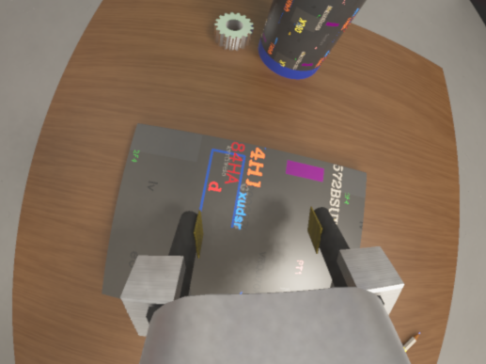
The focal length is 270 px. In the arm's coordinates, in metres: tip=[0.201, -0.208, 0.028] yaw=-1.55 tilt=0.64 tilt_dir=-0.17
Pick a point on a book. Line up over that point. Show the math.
Book: at (235, 212)
Spot straight below the gripper: (247, 223)
Error right in the image: about -0.009 m
Error up in the image: about 0.008 m
Image right, in the arm's axes = (cos(yaw), sin(yaw)) = (cos(-1.55), sin(-1.55)) = (0.021, -1.000)
Image up, in the arm's axes = (-sin(yaw), cos(yaw)) = (1.000, 0.021)
Move = error right * image right + error up * image up = -0.009 * (0.021, -1.000) + 0.008 * (1.000, 0.021) = (0.008, 0.009) m
Goal = tip + move = (0.201, -0.208) + (0.008, 0.009) = (0.209, -0.199) m
Length of the move = sqrt(0.008^2 + 0.009^2) = 0.012 m
Already lined up (within 0.02 m)? 0.012 < 0.02, so yes
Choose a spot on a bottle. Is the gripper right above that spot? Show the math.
Bottle: at (311, 17)
Spot straight below the gripper: (247, 223)
Error right in the image: about 0.040 m
Error up in the image: about 0.136 m
Image right, in the arm's axes = (cos(yaw), sin(yaw)) = (cos(-1.55), sin(-1.55)) = (0.021, -1.000)
Image up, in the arm's axes = (-sin(yaw), cos(yaw)) = (1.000, 0.021)
Move = error right * image right + error up * image up = 0.040 * (0.021, -1.000) + 0.136 * (1.000, 0.021) = (0.137, -0.037) m
Goal = tip + move = (0.201, -0.208) + (0.137, -0.037) = (0.338, -0.245) m
Length of the move = sqrt(0.137^2 + (-0.037)^2) = 0.142 m
Lined up (within 0.02 m)? 0.142 >= 0.02, so no
